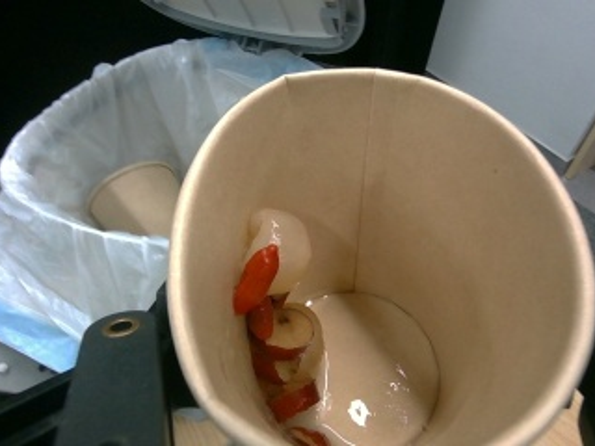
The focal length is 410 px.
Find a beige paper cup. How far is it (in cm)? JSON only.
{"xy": [421, 188], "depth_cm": 12.7}
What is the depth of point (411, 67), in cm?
156.2
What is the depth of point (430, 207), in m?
0.129
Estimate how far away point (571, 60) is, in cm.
131.1
